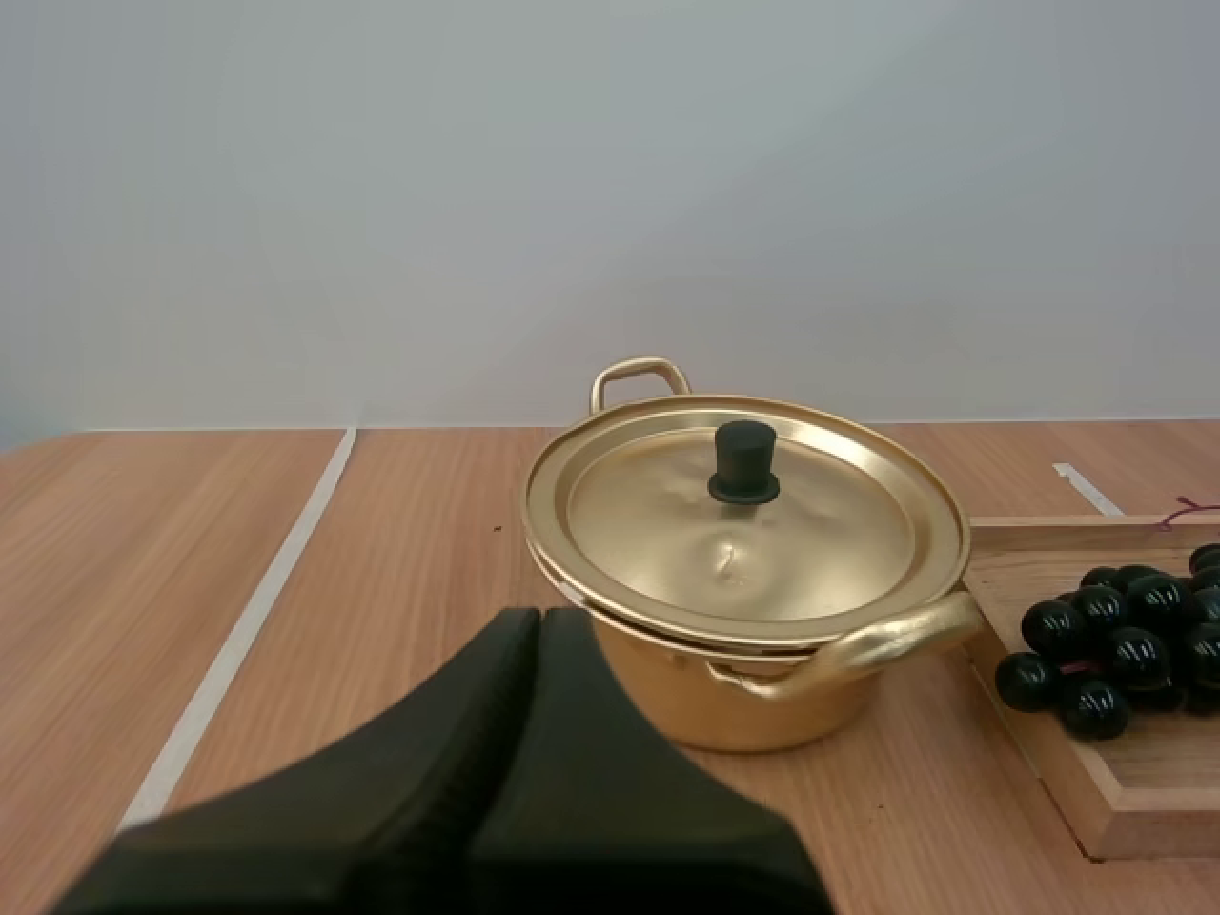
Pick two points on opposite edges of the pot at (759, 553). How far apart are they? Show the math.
Actual size ≈ 18.8 cm
Edge pixels: (625, 360), (867, 703)
Size in the image = √((867 − 625)² + (703 − 360)²) = 420 px
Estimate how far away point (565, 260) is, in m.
0.45
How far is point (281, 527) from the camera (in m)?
0.40
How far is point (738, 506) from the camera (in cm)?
28.0
